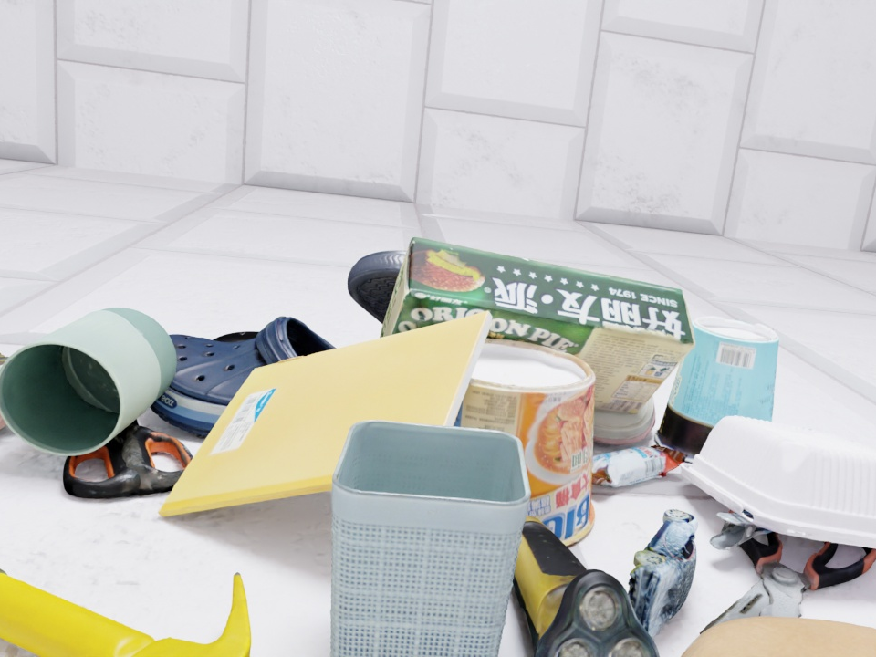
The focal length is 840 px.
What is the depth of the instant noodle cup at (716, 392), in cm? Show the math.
Edges: (698, 318), (698, 453)
Actual size ~ 12.5 cm
Apparent size = 453 - 318 = 135 px
Depth = focal length * actual size / apparent size = 840 * 12.5 / 135 = 77.8 cm
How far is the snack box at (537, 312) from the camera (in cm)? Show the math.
Edges: (390, 298), (685, 355)
Actual size ~ 24.9 cm
Apparent size = sqrt((685 - 390)**2 + (355 - 298)**2) = 300 px
Depth = focal length * actual size / apparent size = 840 * 24.9 / 300 = 69.7 cm
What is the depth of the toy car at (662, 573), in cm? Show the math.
Edges: (682, 510), (651, 635)
Actual size ~ 7.7 cm
Apparent size = sqrt((682 - 651)**2 + (635 - 510)**2) = 129 px
Depth = focal length * actual size / apparent size = 840 * 7.7 / 129 = 50.1 cm
